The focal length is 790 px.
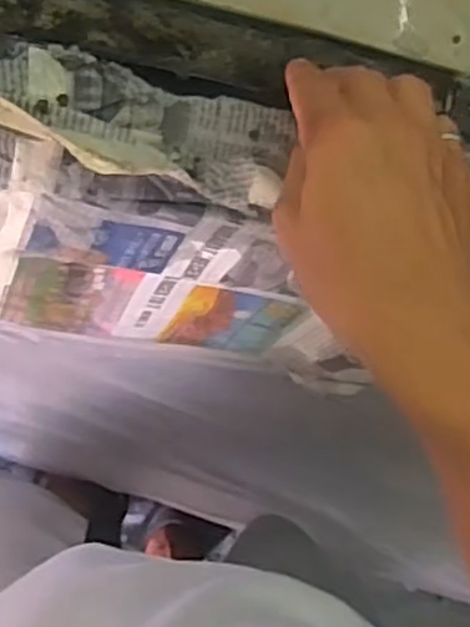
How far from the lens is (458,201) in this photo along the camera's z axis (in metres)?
0.337

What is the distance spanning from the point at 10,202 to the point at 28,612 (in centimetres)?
23.5

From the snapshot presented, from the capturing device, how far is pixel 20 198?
41.0 centimetres

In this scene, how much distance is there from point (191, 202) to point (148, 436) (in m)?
0.464

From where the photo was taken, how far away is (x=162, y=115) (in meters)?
0.380

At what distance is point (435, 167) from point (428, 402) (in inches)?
3.72

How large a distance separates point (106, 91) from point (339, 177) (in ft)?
0.405

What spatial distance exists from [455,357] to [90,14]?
0.766 ft

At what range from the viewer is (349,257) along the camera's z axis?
0.325 metres

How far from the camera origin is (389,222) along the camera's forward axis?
0.322 m

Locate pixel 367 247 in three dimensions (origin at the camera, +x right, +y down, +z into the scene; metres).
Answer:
(0.052, -0.028, 0.323)

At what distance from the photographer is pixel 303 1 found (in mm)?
396

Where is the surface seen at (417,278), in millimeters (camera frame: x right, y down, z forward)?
(71, -15, 320)

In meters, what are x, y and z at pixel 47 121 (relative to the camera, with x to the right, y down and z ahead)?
(-0.089, -0.092, 0.363)

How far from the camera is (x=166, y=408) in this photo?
2.528 feet

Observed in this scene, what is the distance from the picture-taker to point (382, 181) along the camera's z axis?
1.056 feet

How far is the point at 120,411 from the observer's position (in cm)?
78.8
